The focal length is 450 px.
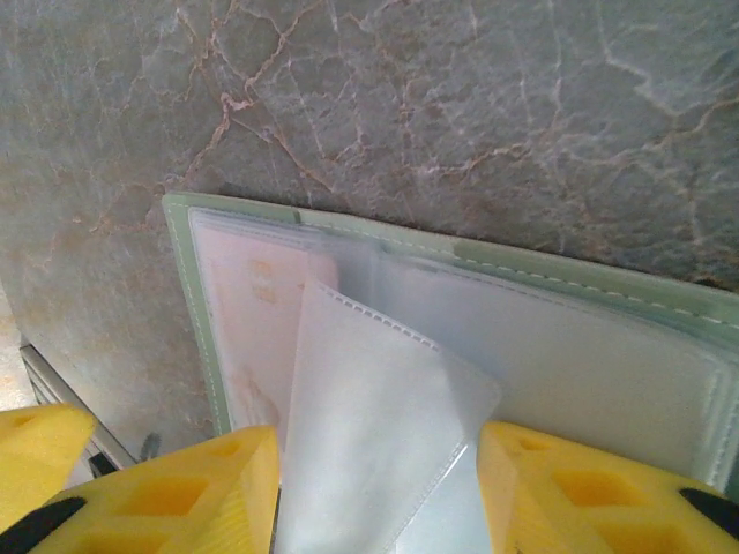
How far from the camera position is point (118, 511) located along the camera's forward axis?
0.06 m

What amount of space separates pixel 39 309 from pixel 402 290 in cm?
40.2

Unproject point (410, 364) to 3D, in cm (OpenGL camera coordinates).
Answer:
(0.8, -1.9, -9.4)

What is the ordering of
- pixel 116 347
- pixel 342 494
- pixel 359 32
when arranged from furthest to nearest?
1. pixel 116 347
2. pixel 342 494
3. pixel 359 32

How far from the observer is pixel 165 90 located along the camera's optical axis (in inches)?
5.56

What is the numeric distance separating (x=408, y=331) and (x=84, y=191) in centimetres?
19.9

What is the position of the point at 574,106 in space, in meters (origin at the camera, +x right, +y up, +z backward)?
(0.030, 0.025, -0.067)

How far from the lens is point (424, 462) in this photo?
3.93 inches

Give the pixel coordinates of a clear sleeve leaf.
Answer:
(370, 416)

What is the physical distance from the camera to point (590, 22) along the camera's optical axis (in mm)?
63

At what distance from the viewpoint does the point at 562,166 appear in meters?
0.07

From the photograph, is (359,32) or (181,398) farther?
(181,398)

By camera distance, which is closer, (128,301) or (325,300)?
(325,300)

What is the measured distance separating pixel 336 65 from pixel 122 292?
0.18m

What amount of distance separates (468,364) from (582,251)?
31 millimetres

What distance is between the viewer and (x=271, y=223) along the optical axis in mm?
115

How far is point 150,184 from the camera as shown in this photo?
0.17 m

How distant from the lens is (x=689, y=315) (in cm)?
6.4
